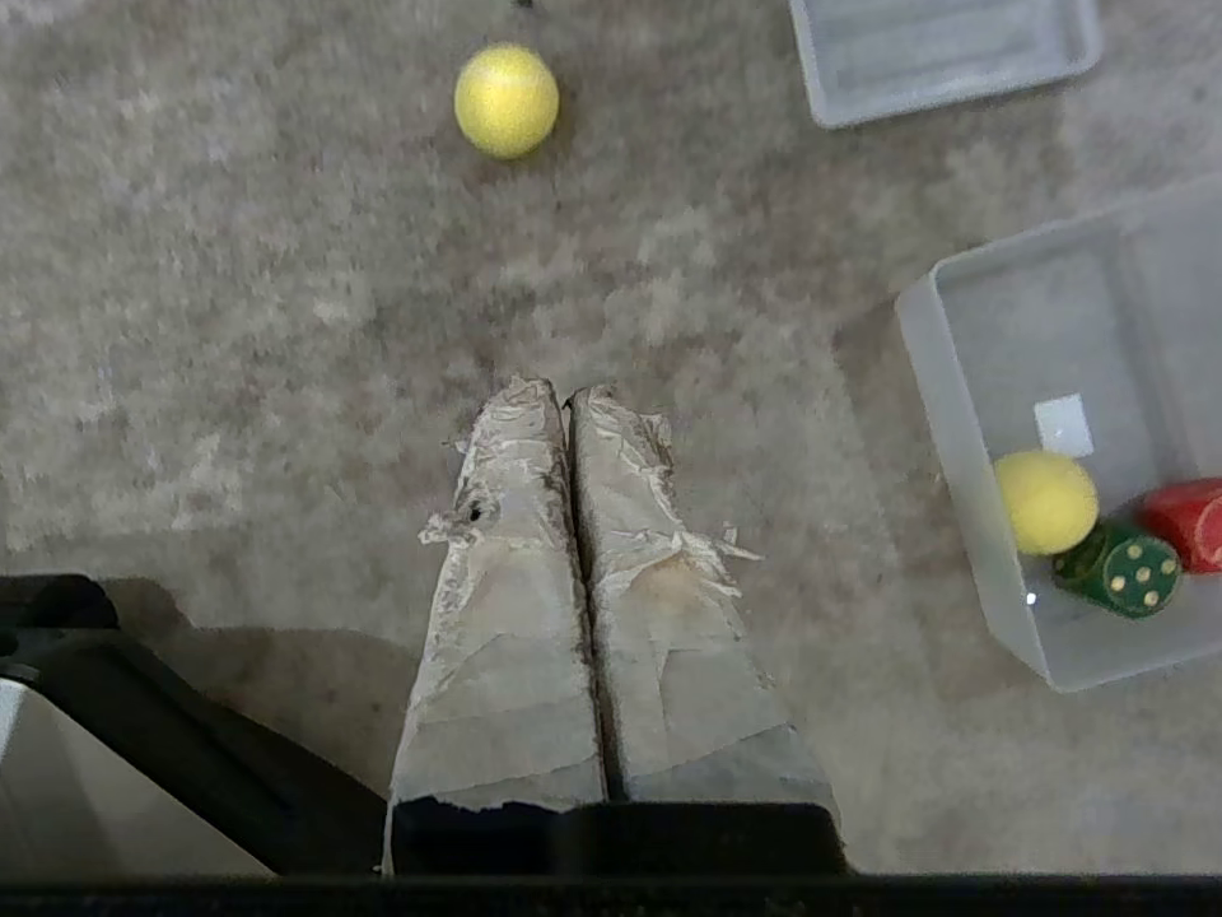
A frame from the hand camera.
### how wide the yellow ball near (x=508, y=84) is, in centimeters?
6.6

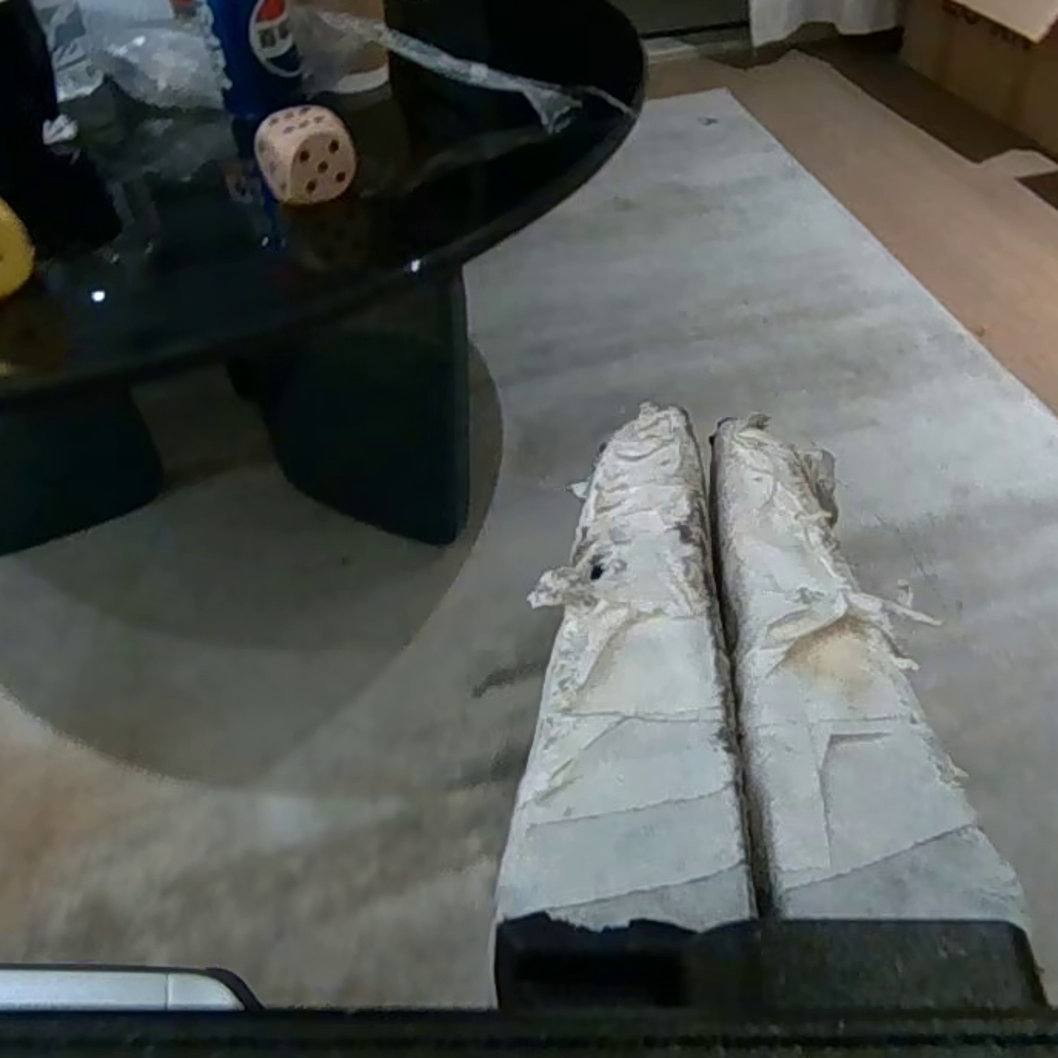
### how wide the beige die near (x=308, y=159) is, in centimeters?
6.1

